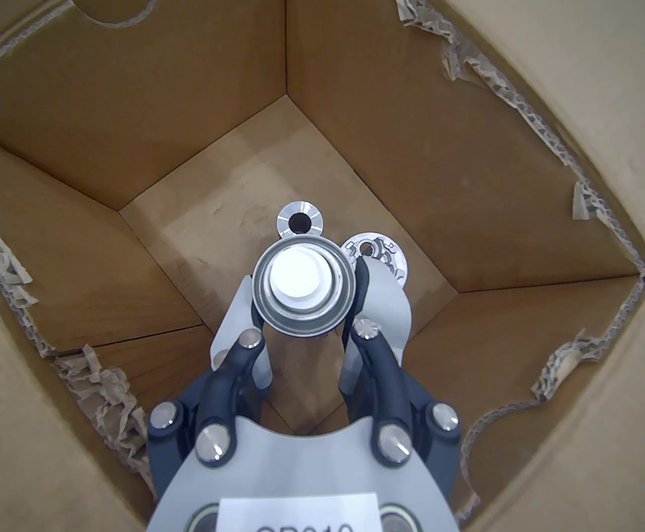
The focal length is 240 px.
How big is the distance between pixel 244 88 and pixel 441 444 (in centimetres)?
26.9

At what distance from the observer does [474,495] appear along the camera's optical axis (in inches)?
3.64

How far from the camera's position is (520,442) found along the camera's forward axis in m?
0.10

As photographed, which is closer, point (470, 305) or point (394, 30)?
point (394, 30)

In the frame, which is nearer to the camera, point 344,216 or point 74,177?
point 74,177

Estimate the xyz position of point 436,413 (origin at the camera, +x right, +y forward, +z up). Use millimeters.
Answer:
(35, 66, -41)

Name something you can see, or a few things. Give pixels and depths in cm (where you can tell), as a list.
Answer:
- metal flanged disc (385, 258)
- cardboard box (151, 101): 16.1 cm
- metal ring (300, 222)

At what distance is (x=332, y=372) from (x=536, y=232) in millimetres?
193

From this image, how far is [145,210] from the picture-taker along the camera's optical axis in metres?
0.24

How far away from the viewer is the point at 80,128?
14.1cm

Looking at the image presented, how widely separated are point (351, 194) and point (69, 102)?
0.730 feet

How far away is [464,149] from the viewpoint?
14.6 cm

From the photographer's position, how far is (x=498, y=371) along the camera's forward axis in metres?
0.14

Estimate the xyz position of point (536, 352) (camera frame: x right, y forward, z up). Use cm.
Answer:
(12.7, 12.9, -4.8)

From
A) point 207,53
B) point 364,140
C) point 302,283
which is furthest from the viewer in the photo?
point 364,140

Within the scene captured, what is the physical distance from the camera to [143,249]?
22.8cm

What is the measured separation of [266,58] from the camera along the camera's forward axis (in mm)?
197

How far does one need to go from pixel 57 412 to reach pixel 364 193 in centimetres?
26.1
